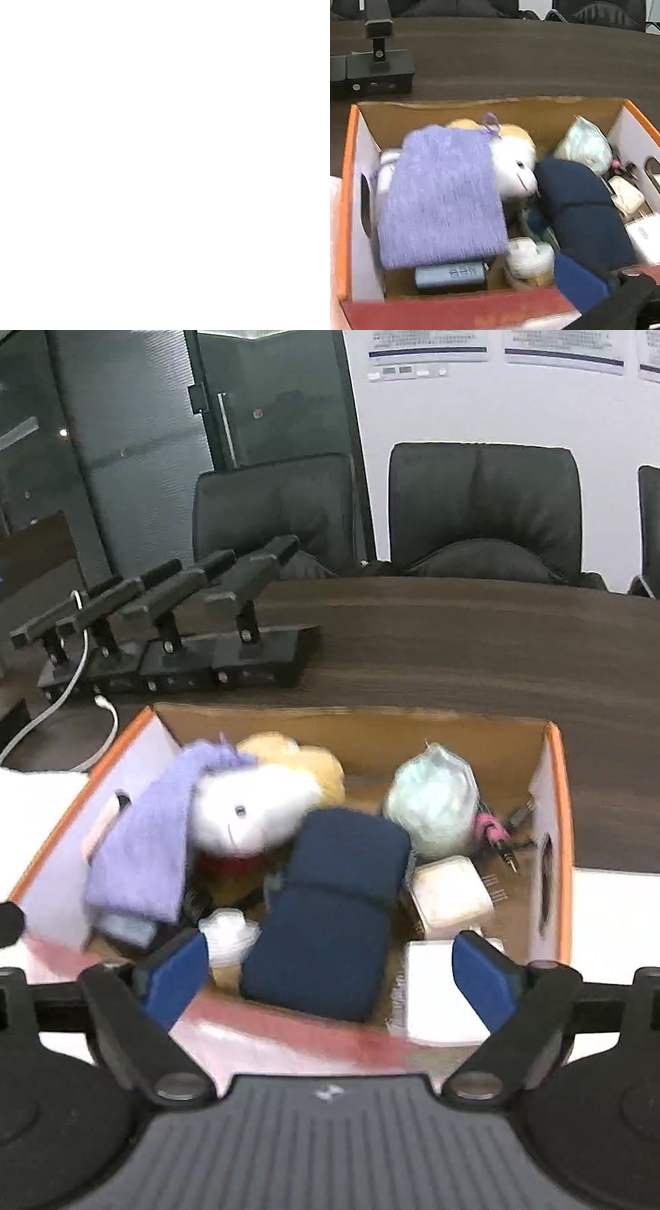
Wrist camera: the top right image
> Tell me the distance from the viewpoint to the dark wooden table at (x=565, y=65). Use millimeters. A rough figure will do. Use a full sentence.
The dark wooden table at (x=565, y=65) is at a depth of 636 millimeters.
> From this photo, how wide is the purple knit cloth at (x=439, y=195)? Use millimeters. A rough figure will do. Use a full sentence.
The estimated width of the purple knit cloth at (x=439, y=195) is 92 millimeters.
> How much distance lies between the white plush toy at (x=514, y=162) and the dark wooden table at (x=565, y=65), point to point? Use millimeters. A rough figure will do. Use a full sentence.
Between the white plush toy at (x=514, y=162) and the dark wooden table at (x=565, y=65), the distance is 429 millimeters.
